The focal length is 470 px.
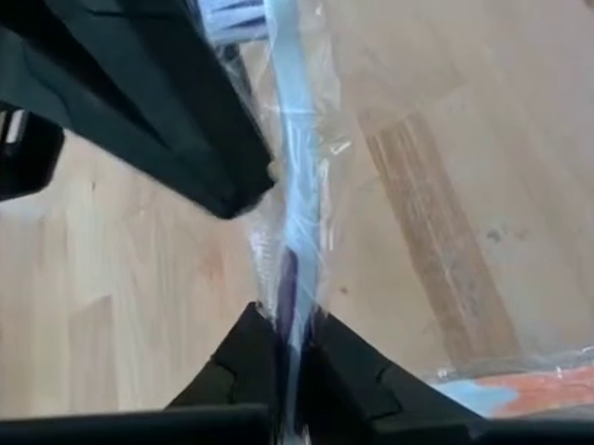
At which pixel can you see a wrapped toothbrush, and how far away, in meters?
(293, 190), 0.097 meters

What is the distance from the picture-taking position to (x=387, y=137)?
0.217m

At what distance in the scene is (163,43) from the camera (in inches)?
3.08

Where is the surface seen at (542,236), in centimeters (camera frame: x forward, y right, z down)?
(17.2, 8.5, 0.5)

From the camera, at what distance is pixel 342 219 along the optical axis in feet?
0.711

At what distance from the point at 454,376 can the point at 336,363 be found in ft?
0.372

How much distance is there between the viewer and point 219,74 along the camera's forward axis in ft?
0.278

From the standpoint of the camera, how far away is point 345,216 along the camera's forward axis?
21.6 cm

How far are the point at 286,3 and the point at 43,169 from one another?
0.365 feet

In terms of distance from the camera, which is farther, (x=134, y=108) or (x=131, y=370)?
(x=131, y=370)

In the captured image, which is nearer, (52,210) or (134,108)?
(134,108)

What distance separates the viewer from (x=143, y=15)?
3.04 inches

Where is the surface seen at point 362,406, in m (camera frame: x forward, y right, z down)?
(0.062, 0.009, 0.024)

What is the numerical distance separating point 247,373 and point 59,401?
0.918ft

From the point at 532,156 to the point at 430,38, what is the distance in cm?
7.5

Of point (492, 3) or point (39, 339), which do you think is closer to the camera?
point (492, 3)

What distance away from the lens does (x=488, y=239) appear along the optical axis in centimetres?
18.1

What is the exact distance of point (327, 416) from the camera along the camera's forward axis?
7.6 centimetres
